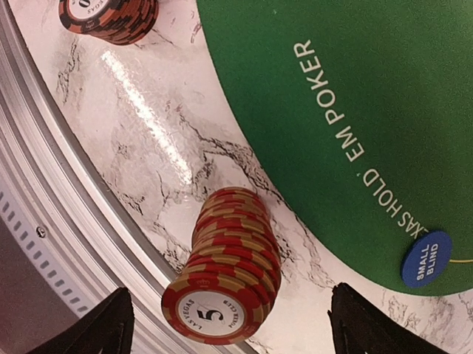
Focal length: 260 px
Question: If the blue disc at (427, 258) and the metal edge rail at (96, 243) swapped places, which way would the metal edge rail at (96, 243) have to move across the image, left or right?
Answer: right

Question: Splitting the picture with one vertical line so the blue disc at (427, 258) and the metal edge rail at (96, 243) land on different sides, which side gets the metal edge rail at (96, 243): left or right?
Answer: left

